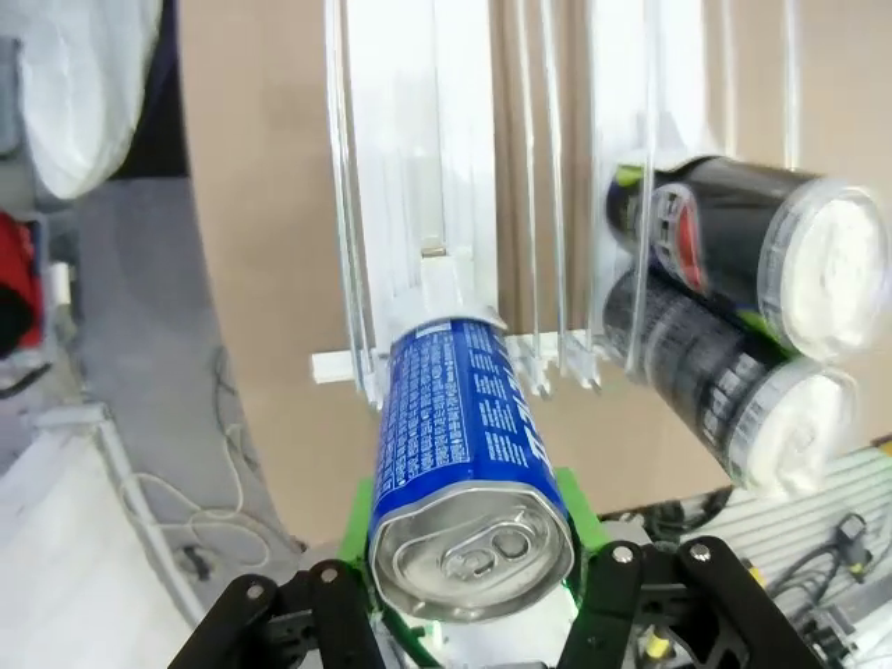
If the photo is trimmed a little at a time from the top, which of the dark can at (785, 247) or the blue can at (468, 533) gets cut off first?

the dark can

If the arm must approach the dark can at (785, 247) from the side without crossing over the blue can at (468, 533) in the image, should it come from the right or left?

right

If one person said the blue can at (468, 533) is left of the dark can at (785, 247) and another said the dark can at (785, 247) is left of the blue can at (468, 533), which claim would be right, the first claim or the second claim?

the first claim

